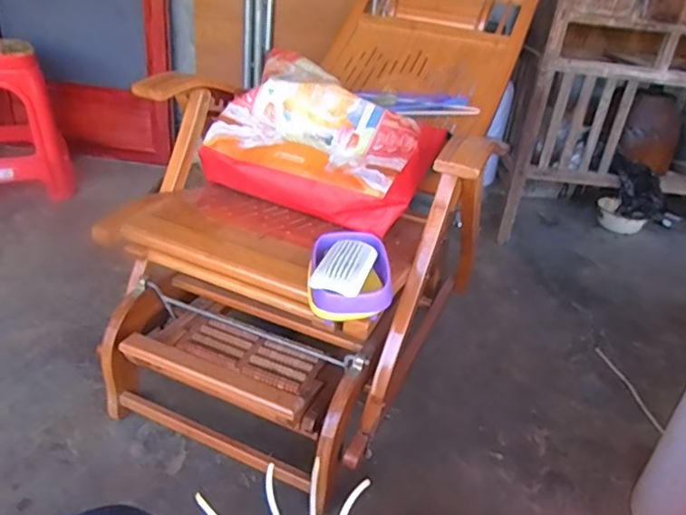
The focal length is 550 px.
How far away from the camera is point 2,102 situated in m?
2.098

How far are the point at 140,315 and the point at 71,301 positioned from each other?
476mm

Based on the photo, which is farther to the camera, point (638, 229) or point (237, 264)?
point (638, 229)

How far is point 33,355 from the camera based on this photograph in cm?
121.0

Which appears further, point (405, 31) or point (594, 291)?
point (594, 291)

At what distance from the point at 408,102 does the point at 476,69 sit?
247mm

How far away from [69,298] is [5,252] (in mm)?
354

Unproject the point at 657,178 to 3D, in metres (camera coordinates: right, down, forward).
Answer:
(1.051, -0.265, 1.822)

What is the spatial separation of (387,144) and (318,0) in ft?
3.385

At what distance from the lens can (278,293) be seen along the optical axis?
2.723 ft

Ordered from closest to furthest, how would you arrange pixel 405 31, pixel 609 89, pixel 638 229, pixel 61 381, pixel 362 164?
pixel 362 164 → pixel 61 381 → pixel 405 31 → pixel 609 89 → pixel 638 229

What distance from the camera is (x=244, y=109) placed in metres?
1.079

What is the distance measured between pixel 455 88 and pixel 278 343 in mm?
791

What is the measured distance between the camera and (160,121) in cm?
215.0

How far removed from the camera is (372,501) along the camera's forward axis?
94.2 centimetres

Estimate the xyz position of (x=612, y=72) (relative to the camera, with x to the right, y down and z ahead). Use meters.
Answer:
(0.804, -0.551, 1.630)

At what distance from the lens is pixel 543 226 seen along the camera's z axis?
2092 millimetres

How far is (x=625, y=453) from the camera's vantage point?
1131 mm

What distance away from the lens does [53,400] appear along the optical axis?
1090 millimetres

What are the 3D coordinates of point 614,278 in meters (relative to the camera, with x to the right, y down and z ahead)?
(0.897, 0.070, 1.800)

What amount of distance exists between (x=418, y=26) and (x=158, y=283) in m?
0.972

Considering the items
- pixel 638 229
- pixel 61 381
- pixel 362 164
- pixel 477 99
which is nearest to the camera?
pixel 362 164
